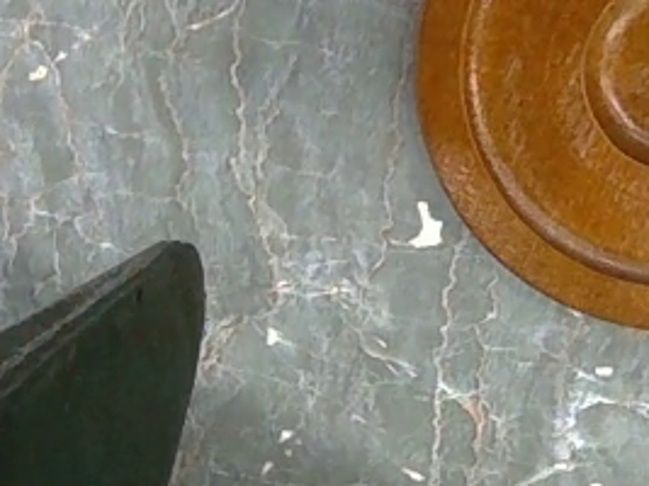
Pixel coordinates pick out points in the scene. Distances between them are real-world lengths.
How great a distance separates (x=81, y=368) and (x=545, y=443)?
15.8 centimetres

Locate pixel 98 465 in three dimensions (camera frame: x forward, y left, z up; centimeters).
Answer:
(12.0, 2.3, -2.3)

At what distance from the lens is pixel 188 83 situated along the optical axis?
234 millimetres

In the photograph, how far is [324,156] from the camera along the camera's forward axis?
23.3 cm

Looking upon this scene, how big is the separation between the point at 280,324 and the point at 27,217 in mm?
63

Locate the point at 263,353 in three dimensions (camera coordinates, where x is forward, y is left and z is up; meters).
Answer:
(0.256, 0.013, -0.025)

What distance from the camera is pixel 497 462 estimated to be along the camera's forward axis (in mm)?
253

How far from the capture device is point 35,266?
261 millimetres

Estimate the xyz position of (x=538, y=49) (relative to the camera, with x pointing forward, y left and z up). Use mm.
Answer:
(203, -43, 38)

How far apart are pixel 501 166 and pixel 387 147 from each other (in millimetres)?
28

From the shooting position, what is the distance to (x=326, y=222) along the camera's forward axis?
23.9cm

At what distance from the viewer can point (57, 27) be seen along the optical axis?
23.7 cm

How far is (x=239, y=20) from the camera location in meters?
0.226

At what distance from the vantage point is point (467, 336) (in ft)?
0.793

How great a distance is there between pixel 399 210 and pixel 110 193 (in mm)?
66

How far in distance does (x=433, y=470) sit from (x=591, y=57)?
109 mm

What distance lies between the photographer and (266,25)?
22.5cm
